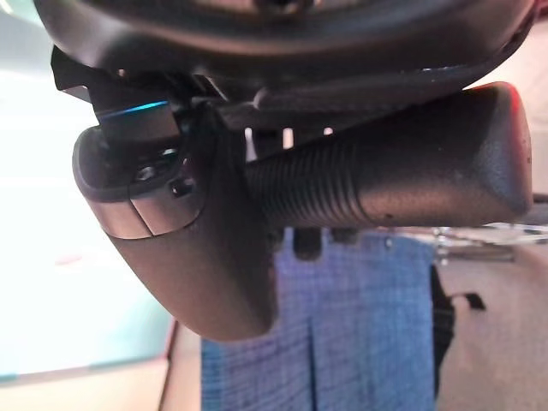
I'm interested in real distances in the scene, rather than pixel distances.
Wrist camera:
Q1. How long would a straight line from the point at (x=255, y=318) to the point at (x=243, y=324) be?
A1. 0.4 cm

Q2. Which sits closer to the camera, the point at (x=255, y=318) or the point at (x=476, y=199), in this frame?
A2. the point at (x=476, y=199)

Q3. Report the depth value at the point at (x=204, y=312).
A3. 7.7 cm

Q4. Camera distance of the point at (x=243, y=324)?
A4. 8.3 cm

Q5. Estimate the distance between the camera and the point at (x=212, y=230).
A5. 6.0 cm

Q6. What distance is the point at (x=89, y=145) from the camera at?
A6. 5.6 cm

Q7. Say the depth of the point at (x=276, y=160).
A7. 7.3 cm

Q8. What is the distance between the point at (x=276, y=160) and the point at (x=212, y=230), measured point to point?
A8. 2.7 cm

